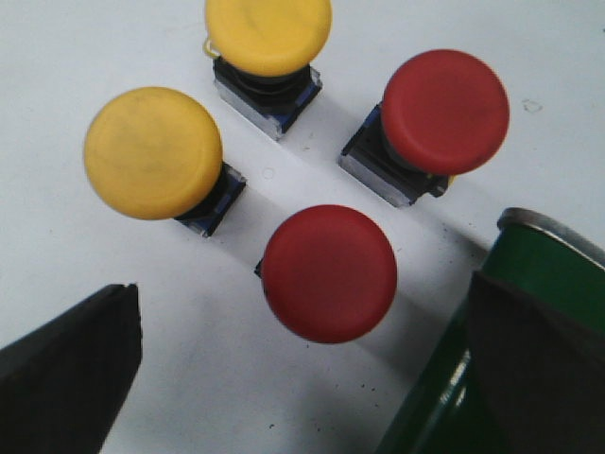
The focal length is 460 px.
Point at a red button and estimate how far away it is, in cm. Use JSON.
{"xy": [328, 269], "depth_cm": 12.8}
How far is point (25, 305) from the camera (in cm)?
19.2
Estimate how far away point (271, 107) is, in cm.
17.9
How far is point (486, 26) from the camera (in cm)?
22.4
